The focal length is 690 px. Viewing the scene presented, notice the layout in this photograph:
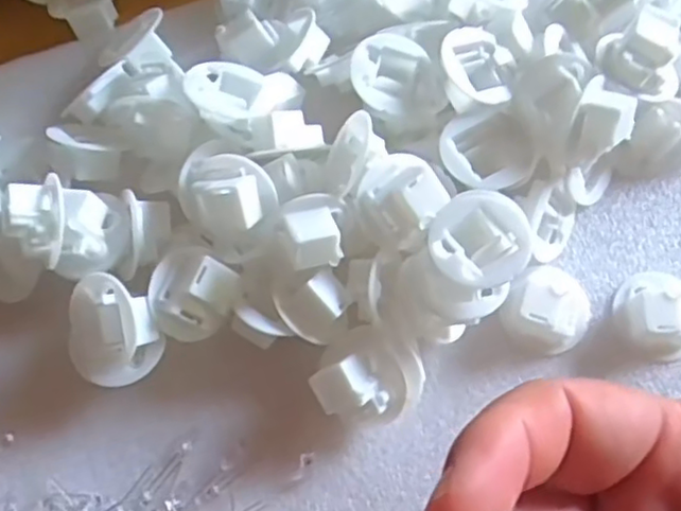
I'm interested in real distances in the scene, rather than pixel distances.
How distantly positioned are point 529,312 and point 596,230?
2.03 inches

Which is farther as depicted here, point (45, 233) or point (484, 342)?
point (484, 342)

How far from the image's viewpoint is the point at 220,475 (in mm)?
242

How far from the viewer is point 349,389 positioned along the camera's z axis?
22.8cm

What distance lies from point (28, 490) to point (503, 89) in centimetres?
22.1

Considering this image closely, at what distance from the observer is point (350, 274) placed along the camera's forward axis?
251 mm

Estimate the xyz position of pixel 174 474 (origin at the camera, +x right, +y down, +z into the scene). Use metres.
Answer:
(-0.058, 0.076, 0.242)

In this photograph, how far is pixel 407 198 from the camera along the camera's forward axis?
22.8cm

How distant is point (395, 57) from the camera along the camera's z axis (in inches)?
10.39

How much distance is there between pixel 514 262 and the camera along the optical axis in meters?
0.226

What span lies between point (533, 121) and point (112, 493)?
7.74 inches

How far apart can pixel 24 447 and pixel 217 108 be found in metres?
0.137

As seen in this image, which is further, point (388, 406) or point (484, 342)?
point (484, 342)

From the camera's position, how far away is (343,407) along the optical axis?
0.234 m

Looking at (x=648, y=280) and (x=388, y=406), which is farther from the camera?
(x=648, y=280)

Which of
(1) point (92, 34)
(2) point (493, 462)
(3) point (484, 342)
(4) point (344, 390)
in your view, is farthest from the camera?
(1) point (92, 34)

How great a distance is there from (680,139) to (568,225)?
0.056 meters

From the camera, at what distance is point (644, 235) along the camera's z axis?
271 mm

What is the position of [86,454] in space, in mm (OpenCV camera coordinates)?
(-89, 70, 246)

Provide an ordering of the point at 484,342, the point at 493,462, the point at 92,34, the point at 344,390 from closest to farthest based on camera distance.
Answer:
1. the point at 493,462
2. the point at 344,390
3. the point at 484,342
4. the point at 92,34

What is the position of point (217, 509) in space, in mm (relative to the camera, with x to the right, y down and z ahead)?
(-42, 87, 238)

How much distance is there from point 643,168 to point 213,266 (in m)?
0.174

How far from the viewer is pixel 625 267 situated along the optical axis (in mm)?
267
